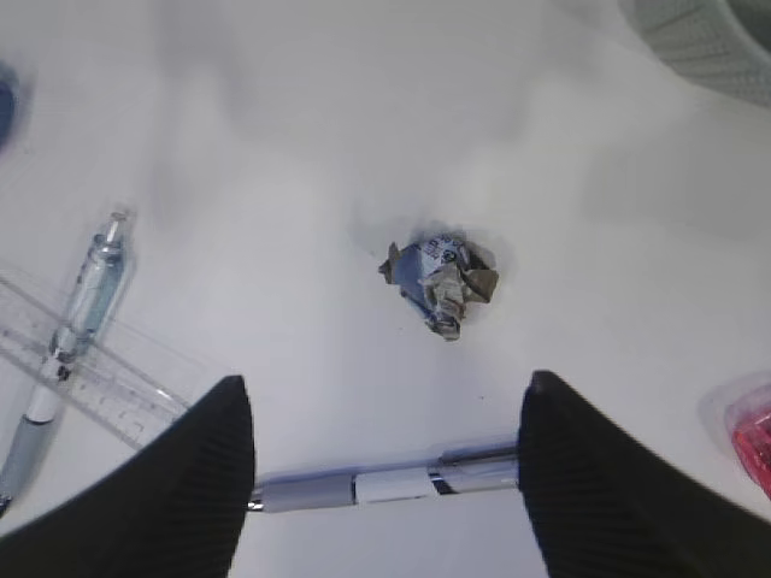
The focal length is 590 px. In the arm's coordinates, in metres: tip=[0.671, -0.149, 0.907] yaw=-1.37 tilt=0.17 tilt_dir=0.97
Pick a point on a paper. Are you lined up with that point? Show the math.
Paper: at (440, 281)
Where the gripper would land: (410, 251)
Offset right in the picture ~ 0.012 m
Offset up in the picture ~ -0.007 m
Picture right, in the arm's axes = (cos(yaw), sin(yaw)) = (cos(-1.37), sin(-1.37)) = (0.199, -0.980)
Picture up, in the arm's axes = (-sin(yaw), cos(yaw)) = (0.980, 0.199)
Move = offset right * picture right + offset up * picture up = 0.012 * (0.199, -0.980) + (-0.007) * (0.980, 0.199) = (-0.004, -0.013) m
Goal = tip + move = (0.671, -0.149) + (-0.004, -0.013) = (0.667, -0.162) m
Length of the move = sqrt((-0.004)**2 + (-0.013)**2) = 0.014 m
Lined up (within 0.02 m)? 0.014 < 0.02, so yes
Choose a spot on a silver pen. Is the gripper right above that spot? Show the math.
Silver pen: at (375, 488)
Where the gripper would land: (410, 251)
Offset right in the picture ~ -0.012 m
Offset up in the picture ~ -0.097 m
Picture right, in the arm's axes = (cos(yaw), sin(yaw)) = (cos(-1.37), sin(-1.37)) = (0.199, -0.980)
Picture up, in the arm's axes = (-sin(yaw), cos(yaw)) = (0.980, 0.199)
Move = offset right * picture right + offset up * picture up = -0.012 * (0.199, -0.980) + (-0.097) * (0.980, 0.199) = (-0.097, -0.008) m
Goal = tip + move = (0.671, -0.149) + (-0.097, -0.008) = (0.574, -0.157) m
Length of the move = sqrt((-0.097)**2 + (-0.008)**2) = 0.097 m
Lined up (within 0.02 m)? 0.097 >= 0.02, so no
